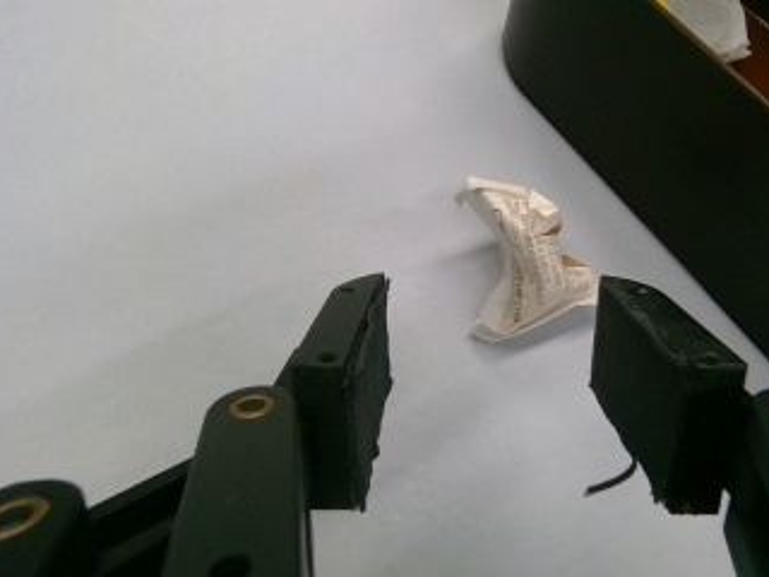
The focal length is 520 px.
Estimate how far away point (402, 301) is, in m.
0.164
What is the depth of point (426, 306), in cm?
16.4
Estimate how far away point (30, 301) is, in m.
0.151
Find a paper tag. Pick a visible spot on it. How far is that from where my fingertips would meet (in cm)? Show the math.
Where the fingertips would meet: pixel (491, 323), depth ≈ 11.4 cm
Paper tag: pixel (546, 284), depth ≈ 14.8 cm
Forward = object depth - fingertip depth = 14.8 - 11.4 = 3.4 cm
Right of the fingertips ≈ 1.8 cm
Down from the fingertips ≈ -0.9 cm
Straight-line distance = √(forward² + right² + down²) = √(3.4² + 1.8² + (-0.9)²) = 4.0 cm
